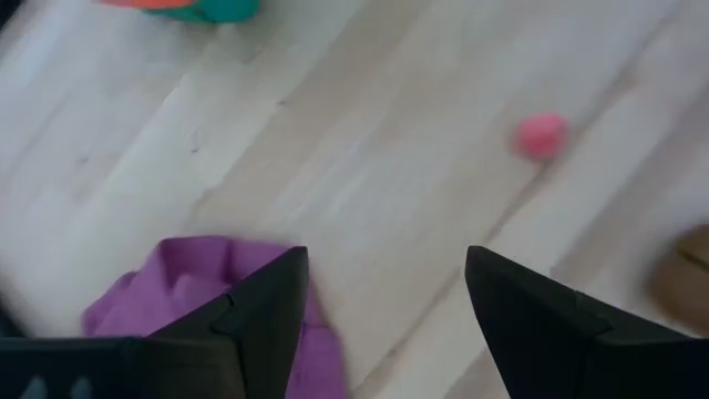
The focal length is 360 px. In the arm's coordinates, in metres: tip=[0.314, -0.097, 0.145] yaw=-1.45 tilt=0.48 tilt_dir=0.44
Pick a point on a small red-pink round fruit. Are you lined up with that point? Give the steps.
Small red-pink round fruit: pixel (543, 128)
Where the gripper would land: (407, 251)
Offset right in the image ~ 0.090 m
Offset up in the image ~ 0.080 m
Image right, in the arm's axes = (cos(yaw), sin(yaw)) = (cos(-1.45), sin(-1.45)) = (0.121, -0.993)
Image up, in the arm's axes = (-sin(yaw), cos(yaw)) = (0.993, 0.121)
Move = offset right * image right + offset up * image up = 0.090 * (0.121, -0.993) + 0.080 * (0.993, 0.121) = (0.090, -0.080) m
Target = tip + move = (0.314, -0.097) + (0.090, -0.080) = (0.404, -0.177) m
Distance to move = sqrt(0.090**2 + (-0.080)**2) = 0.120 m
Lined up (within 0.02 m)? 0.120 >= 0.02, so no
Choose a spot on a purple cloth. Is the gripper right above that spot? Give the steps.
Purple cloth: pixel (195, 265)
Where the gripper would land: (407, 251)
Offset right in the image ~ -0.146 m
Offset up in the image ~ -0.009 m
Image right, in the arm's axes = (cos(yaw), sin(yaw)) = (cos(-1.45), sin(-1.45)) = (0.121, -0.993)
Image up, in the arm's axes = (-sin(yaw), cos(yaw)) = (0.993, 0.121)
Move = offset right * image right + offset up * image up = -0.146 * (0.121, -0.993) + (-0.009) * (0.993, 0.121) = (-0.027, 0.144) m
Target = tip + move = (0.314, -0.097) + (-0.027, 0.144) = (0.287, 0.047) m
Distance to move = sqrt((-0.027)**2 + 0.144**2) = 0.147 m
Lined up (within 0.02 m)? 0.147 >= 0.02, so no
